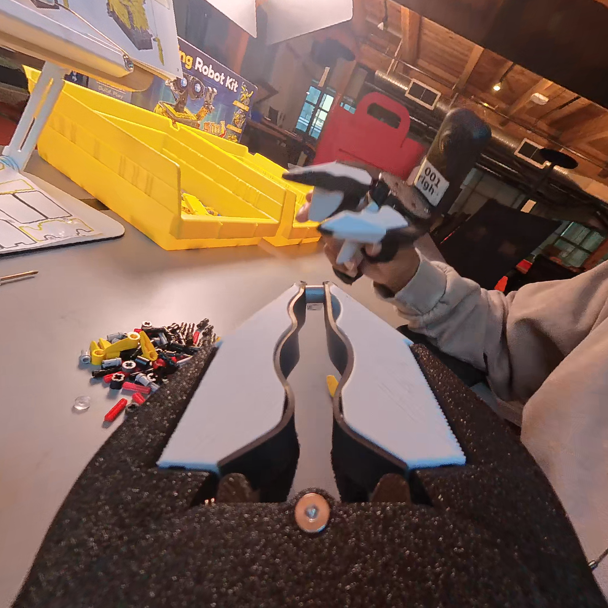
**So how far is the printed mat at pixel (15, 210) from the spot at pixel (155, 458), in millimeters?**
Estimated: 355 millimetres.

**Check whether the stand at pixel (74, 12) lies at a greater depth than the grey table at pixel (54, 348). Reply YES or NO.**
YES

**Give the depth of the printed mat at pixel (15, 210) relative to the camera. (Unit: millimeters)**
Approximately 303 millimetres.

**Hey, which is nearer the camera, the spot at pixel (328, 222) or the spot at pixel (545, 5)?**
The spot at pixel (328, 222) sits closer.

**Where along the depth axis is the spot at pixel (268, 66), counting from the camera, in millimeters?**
Maybe 696 millimetres.

